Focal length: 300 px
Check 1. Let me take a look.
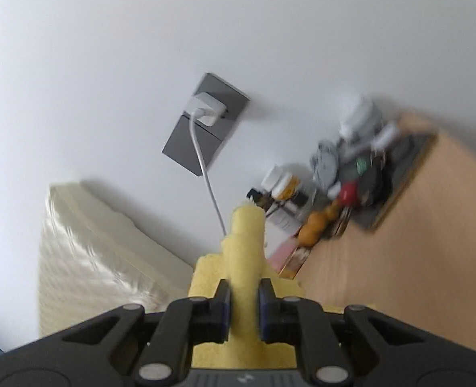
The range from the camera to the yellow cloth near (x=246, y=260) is 13.3 centimetres.
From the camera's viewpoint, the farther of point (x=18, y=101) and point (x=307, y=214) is point (x=18, y=101).
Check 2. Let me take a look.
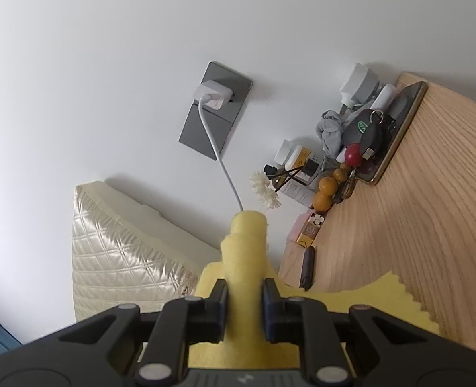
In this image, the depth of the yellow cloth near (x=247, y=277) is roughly 12.3 centimetres.
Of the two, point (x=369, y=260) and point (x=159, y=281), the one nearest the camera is point (x=369, y=260).
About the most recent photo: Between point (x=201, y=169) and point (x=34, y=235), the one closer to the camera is point (x=201, y=169).
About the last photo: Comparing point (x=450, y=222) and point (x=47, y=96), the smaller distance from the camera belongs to point (x=450, y=222).
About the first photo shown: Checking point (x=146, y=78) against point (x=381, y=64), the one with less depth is point (x=381, y=64).
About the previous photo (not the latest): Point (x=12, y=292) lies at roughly 105.8 centimetres from the camera.
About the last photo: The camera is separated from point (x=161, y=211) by 69.0 centimetres.
